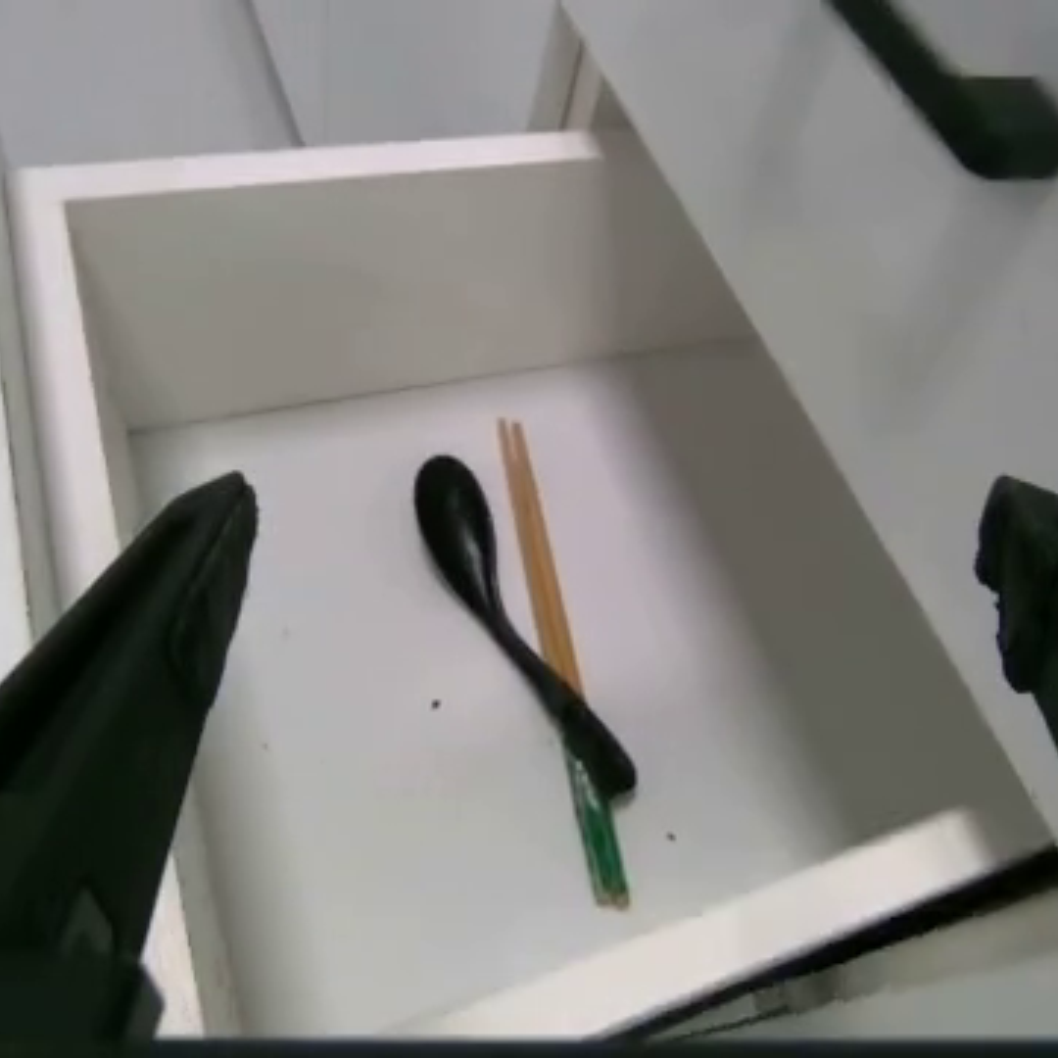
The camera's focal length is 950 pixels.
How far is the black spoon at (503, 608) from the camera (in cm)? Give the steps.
Real size ≈ 16.9 cm
Edges: (425, 466), (607, 798)
Size in the image = √((607 - 425)² + (798 - 466)²) = 379 px
Depth = focal length × real size / size in the image = 950 × 16.9 / 379 = 42.4 cm
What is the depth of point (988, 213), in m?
0.21
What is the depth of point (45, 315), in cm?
31.5
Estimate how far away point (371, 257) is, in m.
0.40
